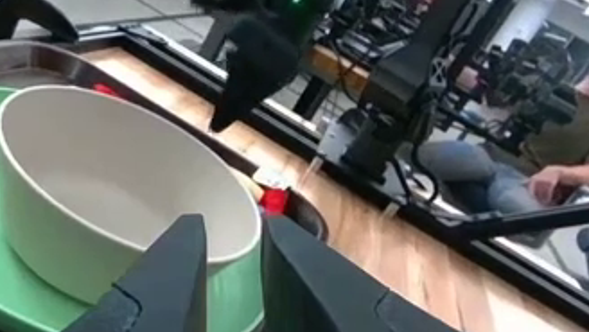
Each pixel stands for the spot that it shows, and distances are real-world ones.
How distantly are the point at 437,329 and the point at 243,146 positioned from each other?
63.6 cm

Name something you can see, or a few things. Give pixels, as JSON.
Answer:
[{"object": "person", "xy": [559, 140]}]

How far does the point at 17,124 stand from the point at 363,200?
0.499 metres

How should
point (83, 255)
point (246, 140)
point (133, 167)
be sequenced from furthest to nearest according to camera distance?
point (246, 140) > point (133, 167) > point (83, 255)

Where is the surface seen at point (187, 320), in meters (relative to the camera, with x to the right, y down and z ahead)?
(-0.013, 0.018, 0.067)

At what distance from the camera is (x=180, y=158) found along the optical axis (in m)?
0.411

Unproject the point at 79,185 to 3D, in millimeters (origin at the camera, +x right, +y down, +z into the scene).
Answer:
(-150, 14, 389)

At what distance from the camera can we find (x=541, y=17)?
4633 mm

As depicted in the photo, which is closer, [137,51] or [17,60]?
[17,60]

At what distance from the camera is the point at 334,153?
30.85 inches

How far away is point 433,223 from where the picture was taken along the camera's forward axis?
2.544 ft

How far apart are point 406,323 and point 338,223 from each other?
57.8 cm

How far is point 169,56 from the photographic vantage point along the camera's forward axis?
801 millimetres

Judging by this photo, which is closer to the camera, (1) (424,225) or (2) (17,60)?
(2) (17,60)

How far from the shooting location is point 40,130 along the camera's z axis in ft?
1.161

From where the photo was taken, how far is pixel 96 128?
0.393 metres

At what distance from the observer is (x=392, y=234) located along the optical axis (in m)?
0.708

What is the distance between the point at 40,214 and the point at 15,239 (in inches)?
1.59
